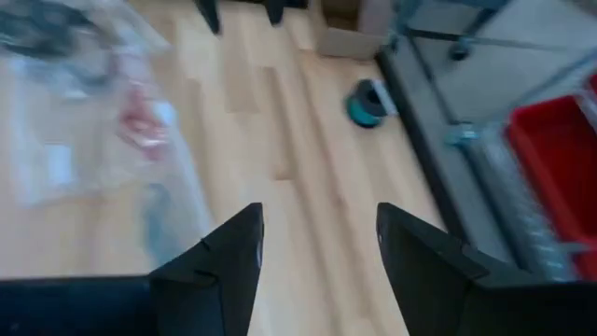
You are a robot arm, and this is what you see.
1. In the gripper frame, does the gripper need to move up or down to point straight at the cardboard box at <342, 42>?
Up.
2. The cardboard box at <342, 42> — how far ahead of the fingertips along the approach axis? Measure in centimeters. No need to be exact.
42 cm.
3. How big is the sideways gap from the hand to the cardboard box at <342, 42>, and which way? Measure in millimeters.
60 mm to the right.
